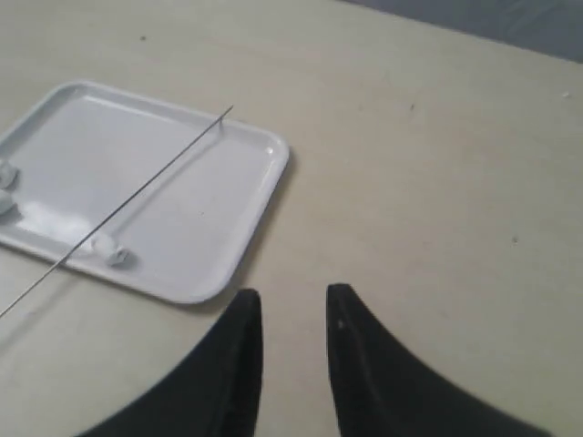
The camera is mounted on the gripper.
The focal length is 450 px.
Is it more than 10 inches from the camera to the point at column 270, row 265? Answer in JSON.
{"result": true}

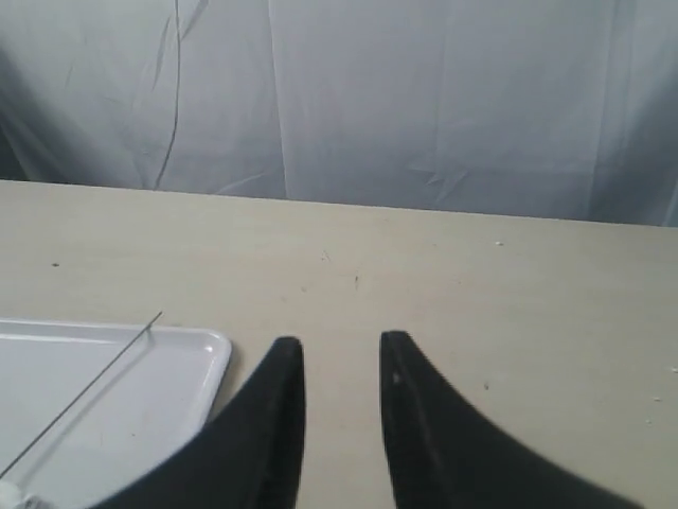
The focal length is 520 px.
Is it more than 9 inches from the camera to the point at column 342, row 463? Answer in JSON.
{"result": true}

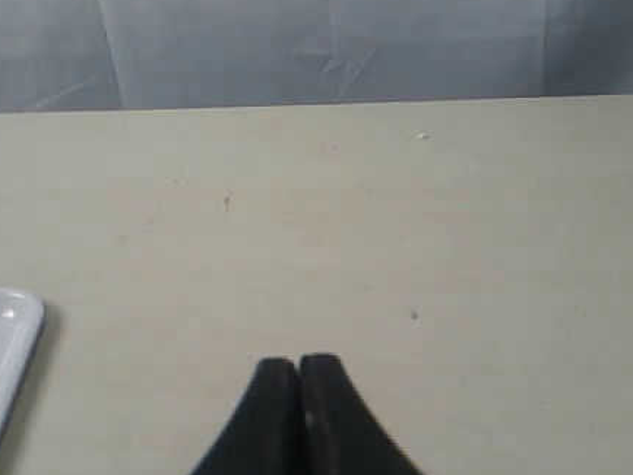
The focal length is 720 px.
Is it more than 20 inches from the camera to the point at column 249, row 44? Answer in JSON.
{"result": true}

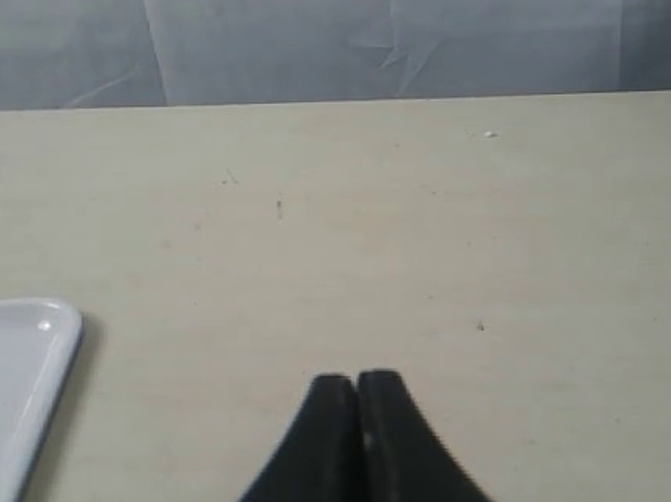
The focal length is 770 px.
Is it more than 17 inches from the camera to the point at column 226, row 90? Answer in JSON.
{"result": true}

